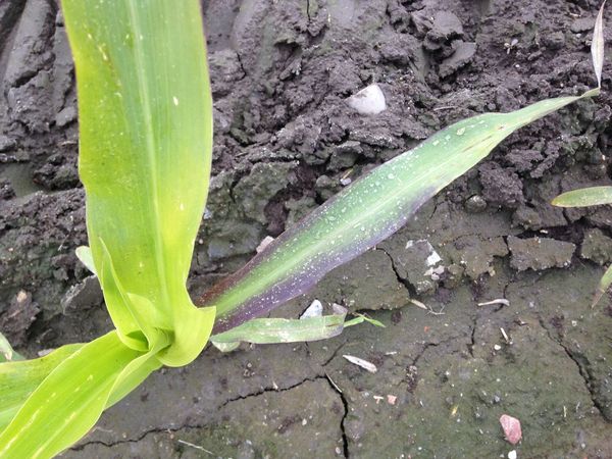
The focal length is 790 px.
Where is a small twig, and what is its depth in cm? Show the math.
Location: (195, 447)
Endpoints: (177, 440), (214, 454)
Span in the image = sqrt((214 - 177)^2 + (454 - 440)^2) = 40 px
Physical span ≈ 2.0 cm
Distance = focal length * physical span / span in the image = 790 * 2.0 / 40 = 39.5 cm
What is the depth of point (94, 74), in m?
0.303
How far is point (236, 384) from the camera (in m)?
0.416
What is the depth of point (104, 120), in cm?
31.1
